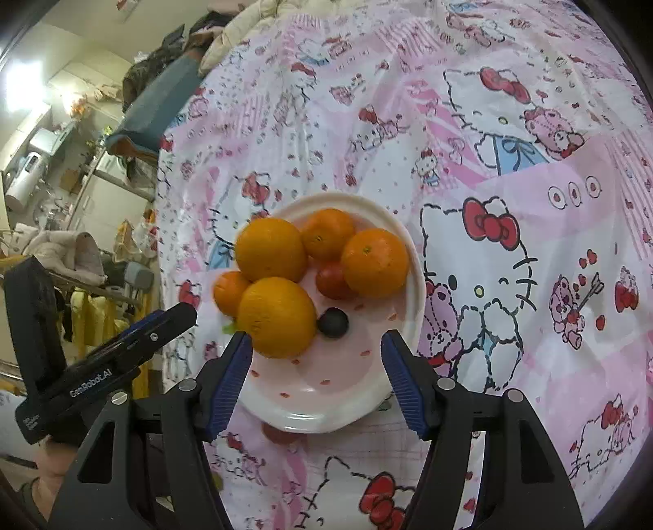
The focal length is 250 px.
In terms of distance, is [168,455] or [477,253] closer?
[168,455]

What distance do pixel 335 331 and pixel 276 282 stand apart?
5.6cm

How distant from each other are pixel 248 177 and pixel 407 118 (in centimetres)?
20.8

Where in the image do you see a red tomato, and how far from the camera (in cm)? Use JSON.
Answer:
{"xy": [333, 281], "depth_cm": 18.1}

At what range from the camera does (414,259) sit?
0.148 meters

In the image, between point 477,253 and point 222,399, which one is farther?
point 477,253

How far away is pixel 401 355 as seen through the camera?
0.300 ft

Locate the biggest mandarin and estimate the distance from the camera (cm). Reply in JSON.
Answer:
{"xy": [376, 262], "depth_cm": 14.0}

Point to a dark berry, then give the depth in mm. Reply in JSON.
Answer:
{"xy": [333, 323], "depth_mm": 181}

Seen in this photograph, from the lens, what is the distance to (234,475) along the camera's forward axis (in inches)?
7.46

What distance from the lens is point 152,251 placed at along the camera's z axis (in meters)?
1.687

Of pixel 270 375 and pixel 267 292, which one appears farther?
pixel 270 375

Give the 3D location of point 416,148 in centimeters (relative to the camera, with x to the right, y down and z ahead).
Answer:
(8.6, -10.5, 18.5)

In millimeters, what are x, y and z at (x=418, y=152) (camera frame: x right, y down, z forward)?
(86, -101, 184)

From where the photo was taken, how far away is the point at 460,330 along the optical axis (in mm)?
136

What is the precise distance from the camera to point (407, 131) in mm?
198

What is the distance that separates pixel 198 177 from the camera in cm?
36.3

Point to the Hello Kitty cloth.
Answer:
(530, 162)

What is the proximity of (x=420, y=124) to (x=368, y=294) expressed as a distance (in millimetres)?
161

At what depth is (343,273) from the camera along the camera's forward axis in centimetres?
15.9

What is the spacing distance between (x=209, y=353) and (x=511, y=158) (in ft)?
1.126

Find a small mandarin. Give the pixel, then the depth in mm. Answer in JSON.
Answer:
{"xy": [229, 292], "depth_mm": 212}
